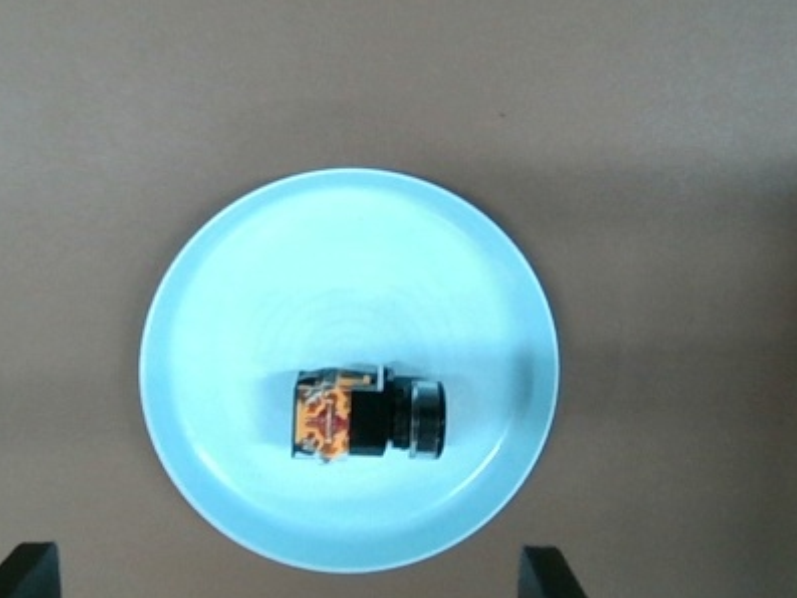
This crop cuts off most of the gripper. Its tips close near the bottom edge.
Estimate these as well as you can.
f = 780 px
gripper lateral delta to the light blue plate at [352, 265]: right 17 mm
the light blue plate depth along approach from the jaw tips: 194 mm
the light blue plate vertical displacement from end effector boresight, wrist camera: up 58 mm
